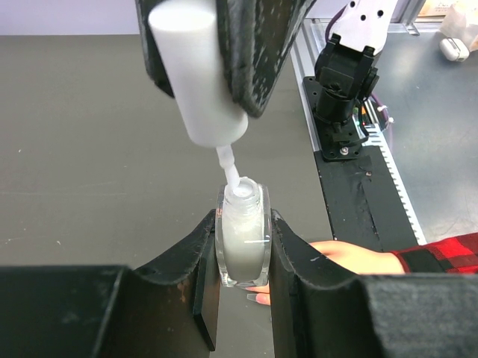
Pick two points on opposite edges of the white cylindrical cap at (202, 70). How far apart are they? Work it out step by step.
Physical size ~ 1.2 cm
Opposite edges: (169, 80), (223, 65)
Size in the image = sqrt((223 - 169)**2 + (80 - 65)**2) = 56 px
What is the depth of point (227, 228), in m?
0.11
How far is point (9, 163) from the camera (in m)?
0.45
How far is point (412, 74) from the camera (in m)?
0.59
